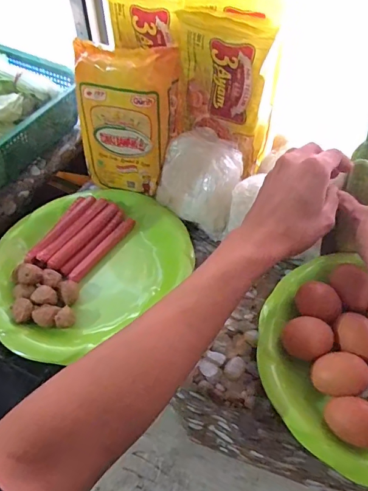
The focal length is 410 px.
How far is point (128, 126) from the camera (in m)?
0.492
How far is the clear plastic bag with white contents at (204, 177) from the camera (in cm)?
52.0
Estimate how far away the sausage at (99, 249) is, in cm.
51.3
